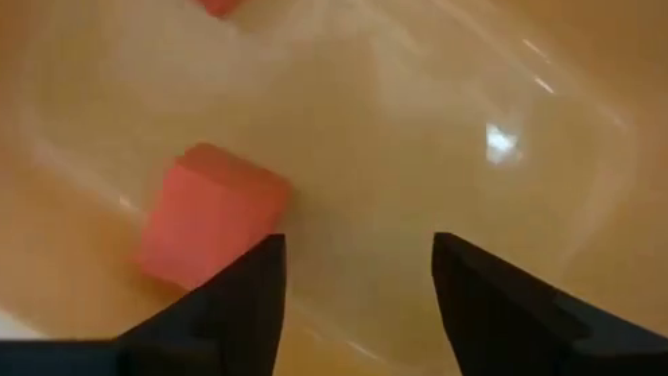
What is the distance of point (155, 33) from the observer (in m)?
0.123

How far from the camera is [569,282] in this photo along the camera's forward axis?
14.3cm

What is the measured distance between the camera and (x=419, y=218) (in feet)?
0.454

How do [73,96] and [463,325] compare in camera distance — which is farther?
[73,96]

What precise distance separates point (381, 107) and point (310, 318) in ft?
0.236

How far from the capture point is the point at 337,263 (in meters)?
0.141

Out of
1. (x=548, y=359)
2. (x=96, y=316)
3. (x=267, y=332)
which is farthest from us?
(x=96, y=316)

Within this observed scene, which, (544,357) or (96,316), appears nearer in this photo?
(544,357)

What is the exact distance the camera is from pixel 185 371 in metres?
0.047

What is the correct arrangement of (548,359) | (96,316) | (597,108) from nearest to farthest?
(548,359) → (96,316) → (597,108)

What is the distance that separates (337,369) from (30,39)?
0.138 meters

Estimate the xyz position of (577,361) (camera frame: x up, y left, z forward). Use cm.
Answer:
(-2.2, -3.1, 5.7)

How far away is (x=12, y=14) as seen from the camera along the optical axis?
0.373 feet

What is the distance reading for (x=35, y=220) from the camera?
0.119 m

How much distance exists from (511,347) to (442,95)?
78mm

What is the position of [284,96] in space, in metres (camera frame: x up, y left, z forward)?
(0.027, 0.015, 0.129)

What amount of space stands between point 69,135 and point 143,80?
0.030 m

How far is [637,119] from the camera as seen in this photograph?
0.129 metres

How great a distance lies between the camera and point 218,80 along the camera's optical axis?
12.7cm

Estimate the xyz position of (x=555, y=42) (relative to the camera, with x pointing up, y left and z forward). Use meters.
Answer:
(0.041, -0.063, 0.125)

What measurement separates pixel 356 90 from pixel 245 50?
0.034 m

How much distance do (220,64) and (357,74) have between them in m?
0.041
